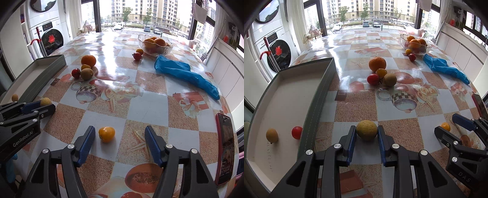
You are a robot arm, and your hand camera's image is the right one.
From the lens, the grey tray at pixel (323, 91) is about 149 mm away.
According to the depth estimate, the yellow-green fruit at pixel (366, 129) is 106 mm from the camera.
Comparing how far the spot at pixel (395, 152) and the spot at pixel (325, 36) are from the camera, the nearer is the spot at pixel (395, 152).
